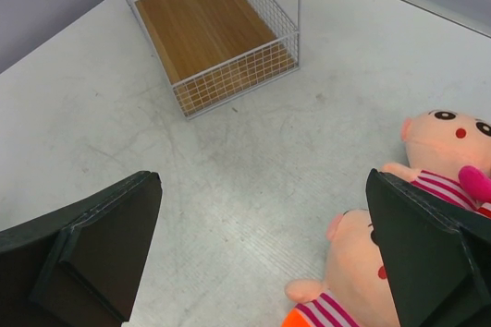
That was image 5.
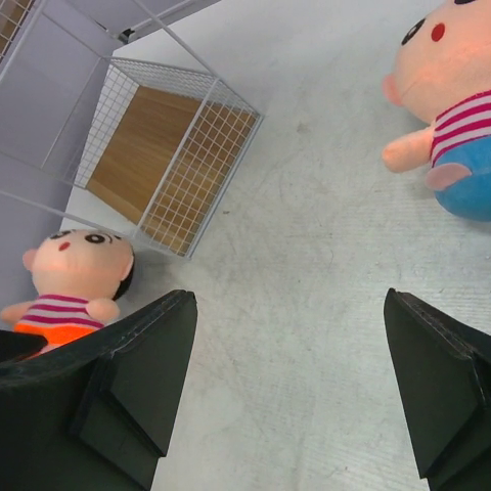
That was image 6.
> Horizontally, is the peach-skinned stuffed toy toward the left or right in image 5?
Right
